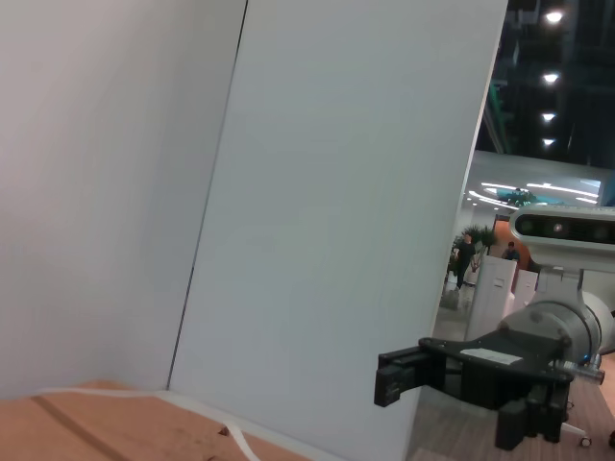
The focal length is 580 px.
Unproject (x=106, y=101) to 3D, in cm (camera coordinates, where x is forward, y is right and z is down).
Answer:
(74.5, -24.6, -16.7)

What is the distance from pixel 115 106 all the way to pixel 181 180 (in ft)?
0.42

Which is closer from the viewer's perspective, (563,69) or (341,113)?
(341,113)

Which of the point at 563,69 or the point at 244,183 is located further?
the point at 563,69

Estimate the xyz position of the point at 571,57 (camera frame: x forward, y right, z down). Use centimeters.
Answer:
(399.4, 182.4, -119.1)

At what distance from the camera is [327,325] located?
0.78 metres

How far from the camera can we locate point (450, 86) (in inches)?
28.46

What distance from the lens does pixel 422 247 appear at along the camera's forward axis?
0.73 metres

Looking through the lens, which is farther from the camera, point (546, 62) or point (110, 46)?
point (546, 62)

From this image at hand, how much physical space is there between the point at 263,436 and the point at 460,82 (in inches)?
20.11

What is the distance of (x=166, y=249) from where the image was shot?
82.1 centimetres

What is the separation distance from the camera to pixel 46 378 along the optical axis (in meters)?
0.76

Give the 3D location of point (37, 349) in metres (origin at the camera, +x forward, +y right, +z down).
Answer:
(0.748, -0.333, 0.147)

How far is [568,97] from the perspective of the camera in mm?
4270

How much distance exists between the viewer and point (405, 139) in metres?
0.74

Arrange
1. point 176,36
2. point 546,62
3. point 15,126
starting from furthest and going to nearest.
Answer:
1. point 546,62
2. point 176,36
3. point 15,126

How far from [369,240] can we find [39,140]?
42.5 centimetres

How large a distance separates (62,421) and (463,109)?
58.5 cm

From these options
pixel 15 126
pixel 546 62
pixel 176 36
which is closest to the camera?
pixel 15 126

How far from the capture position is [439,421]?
2.14m

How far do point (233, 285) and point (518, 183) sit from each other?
3.79m

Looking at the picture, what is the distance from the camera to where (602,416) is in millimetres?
2727

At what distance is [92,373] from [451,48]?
625mm
